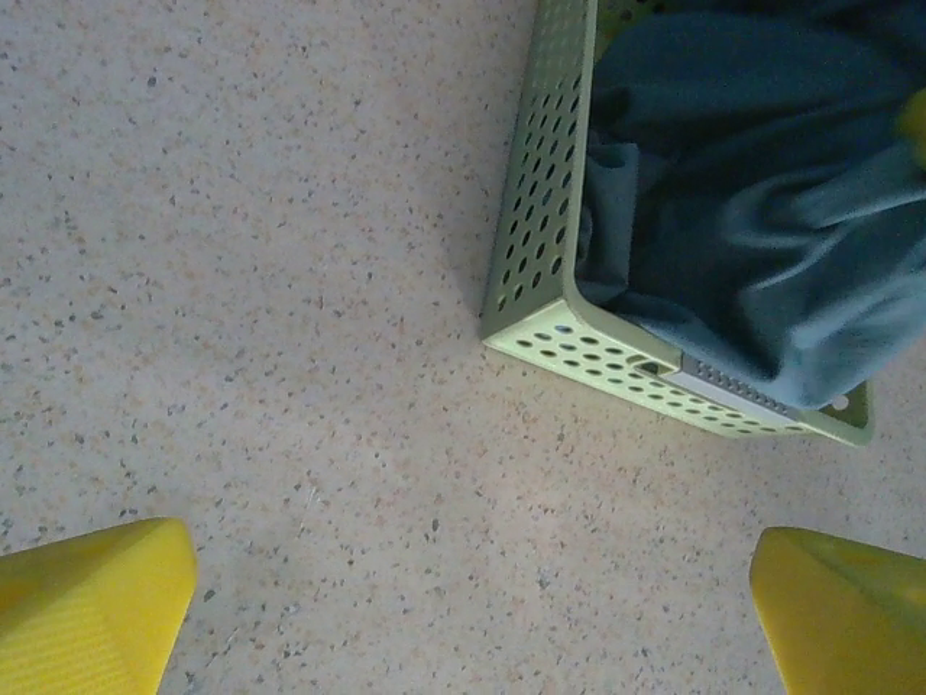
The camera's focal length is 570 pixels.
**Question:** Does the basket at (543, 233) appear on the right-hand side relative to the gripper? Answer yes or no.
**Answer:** Yes

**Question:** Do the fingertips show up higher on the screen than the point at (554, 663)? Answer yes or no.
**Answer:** Yes.

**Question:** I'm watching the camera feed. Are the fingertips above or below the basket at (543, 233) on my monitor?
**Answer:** Below.

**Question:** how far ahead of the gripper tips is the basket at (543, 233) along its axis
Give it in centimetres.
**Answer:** Approximately 17.6 cm.

